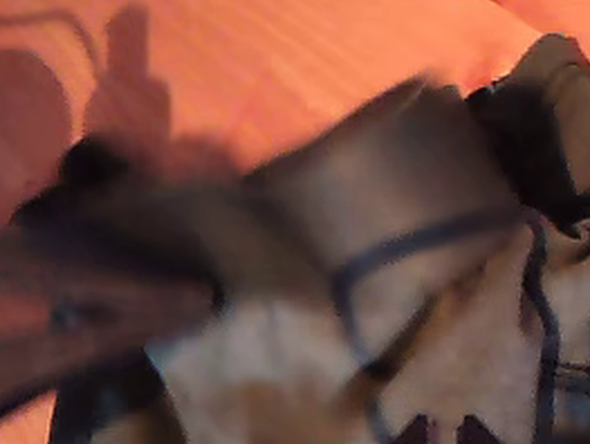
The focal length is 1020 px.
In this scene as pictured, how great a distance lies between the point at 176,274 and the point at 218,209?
0.028 m

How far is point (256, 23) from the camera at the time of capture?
0.322 m

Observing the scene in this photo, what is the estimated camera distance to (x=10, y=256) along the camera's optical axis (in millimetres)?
239

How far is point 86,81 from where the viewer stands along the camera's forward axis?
373 millimetres

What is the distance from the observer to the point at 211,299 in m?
0.245

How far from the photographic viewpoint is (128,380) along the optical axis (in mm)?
297

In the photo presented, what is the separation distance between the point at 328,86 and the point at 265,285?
0.084 metres

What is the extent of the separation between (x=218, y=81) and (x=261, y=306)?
11.0cm

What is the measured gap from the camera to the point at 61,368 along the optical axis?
9.39 inches

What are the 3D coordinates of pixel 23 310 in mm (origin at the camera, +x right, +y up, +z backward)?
(-60, -20, -237)

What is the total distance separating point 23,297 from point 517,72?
0.418 ft

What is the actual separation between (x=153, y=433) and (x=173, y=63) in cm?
12.2

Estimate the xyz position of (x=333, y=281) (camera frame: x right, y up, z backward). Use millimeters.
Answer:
(8, -13, -220)

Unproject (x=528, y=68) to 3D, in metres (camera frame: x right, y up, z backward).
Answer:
(0.058, 0.038, -0.248)

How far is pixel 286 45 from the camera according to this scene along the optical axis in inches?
12.28

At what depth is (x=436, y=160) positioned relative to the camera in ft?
0.669

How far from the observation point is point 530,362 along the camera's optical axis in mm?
211

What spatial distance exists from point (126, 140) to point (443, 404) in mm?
177
